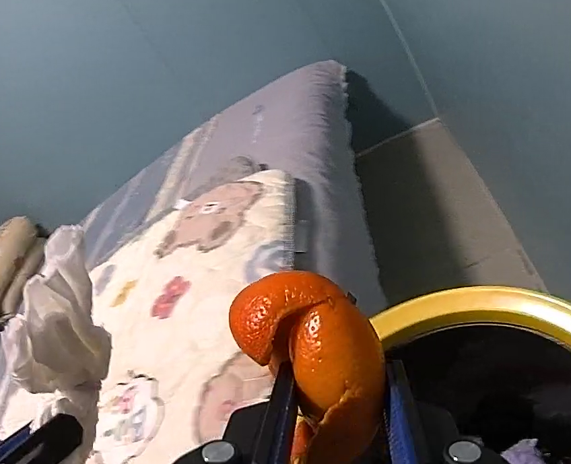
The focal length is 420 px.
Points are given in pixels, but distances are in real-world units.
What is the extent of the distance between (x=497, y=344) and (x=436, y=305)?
2.24 inches

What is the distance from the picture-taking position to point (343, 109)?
49.81 inches

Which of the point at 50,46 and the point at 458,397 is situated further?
the point at 50,46

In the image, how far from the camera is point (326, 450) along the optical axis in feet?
0.34

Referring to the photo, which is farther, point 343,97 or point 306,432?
point 343,97

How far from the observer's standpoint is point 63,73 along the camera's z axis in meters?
1.60

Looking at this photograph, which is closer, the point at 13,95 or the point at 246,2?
the point at 246,2

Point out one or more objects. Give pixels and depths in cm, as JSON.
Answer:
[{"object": "orange peel", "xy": [331, 352], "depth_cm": 10.7}]

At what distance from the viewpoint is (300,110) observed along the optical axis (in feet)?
3.62

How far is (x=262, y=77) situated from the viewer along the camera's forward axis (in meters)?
1.61

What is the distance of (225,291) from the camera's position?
1.751 feet

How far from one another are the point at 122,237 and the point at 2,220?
4.892ft

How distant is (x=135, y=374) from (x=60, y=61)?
163.6 cm

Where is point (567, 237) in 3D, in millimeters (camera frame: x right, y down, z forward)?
(400, 0, 493)

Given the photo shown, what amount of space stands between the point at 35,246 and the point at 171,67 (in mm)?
1253

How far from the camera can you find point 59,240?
164mm

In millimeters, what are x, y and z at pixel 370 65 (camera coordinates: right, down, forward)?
(324, -676, 1552)

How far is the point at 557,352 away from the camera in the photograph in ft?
0.75
